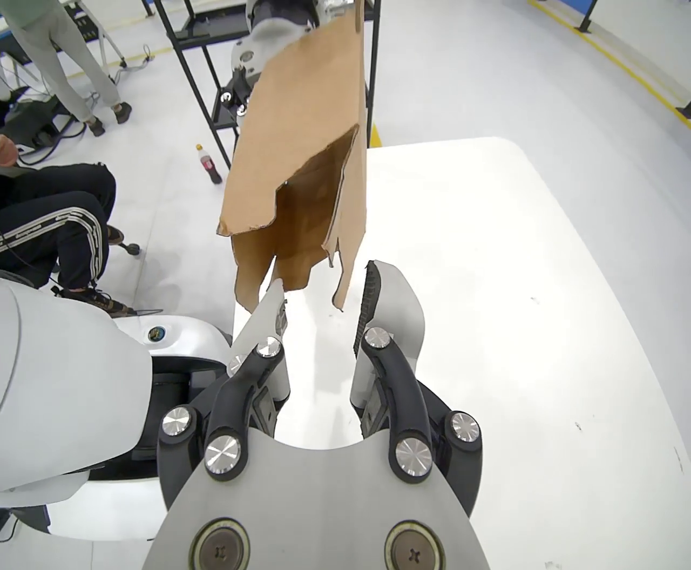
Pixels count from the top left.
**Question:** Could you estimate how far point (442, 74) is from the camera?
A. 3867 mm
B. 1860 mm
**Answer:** B

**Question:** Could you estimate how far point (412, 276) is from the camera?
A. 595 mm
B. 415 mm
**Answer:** B

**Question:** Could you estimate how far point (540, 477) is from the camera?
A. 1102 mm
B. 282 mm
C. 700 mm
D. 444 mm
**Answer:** B

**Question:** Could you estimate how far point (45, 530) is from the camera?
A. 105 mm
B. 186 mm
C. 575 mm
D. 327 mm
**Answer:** C

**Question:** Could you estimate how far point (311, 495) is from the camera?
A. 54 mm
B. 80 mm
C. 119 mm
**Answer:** A

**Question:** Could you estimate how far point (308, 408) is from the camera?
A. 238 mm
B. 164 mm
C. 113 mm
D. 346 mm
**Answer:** D

